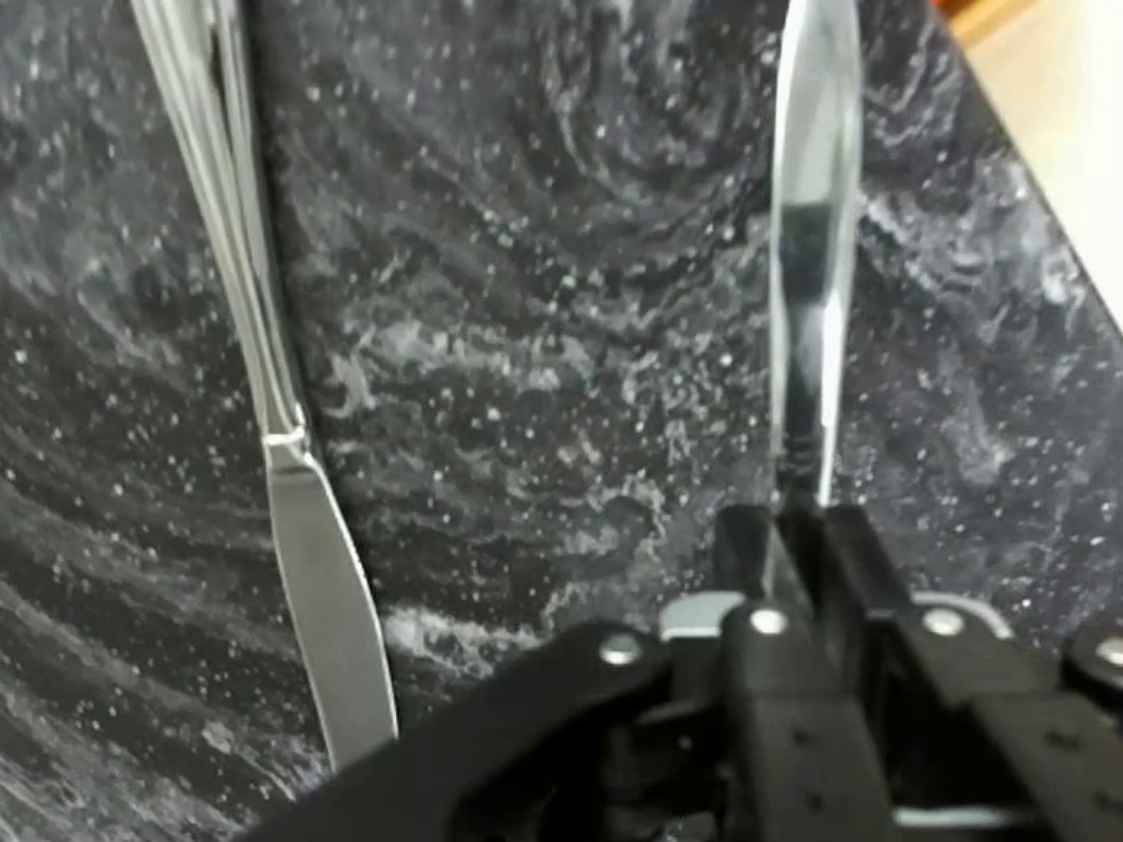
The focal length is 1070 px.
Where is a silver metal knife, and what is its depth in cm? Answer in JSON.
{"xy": [822, 54], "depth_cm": 15.5}
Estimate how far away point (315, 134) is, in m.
0.22
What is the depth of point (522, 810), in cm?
10.3
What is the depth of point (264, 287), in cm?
22.5
